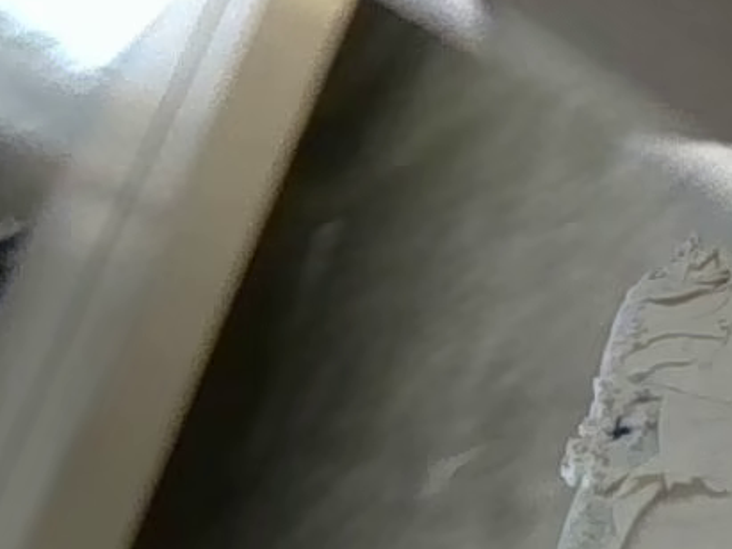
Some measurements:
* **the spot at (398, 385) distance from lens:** 60.6 cm
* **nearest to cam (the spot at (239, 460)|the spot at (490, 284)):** The spot at (490, 284)
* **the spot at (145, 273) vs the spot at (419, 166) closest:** The spot at (145, 273)
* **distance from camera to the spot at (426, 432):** 54.5 cm
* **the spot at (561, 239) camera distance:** 50.6 cm
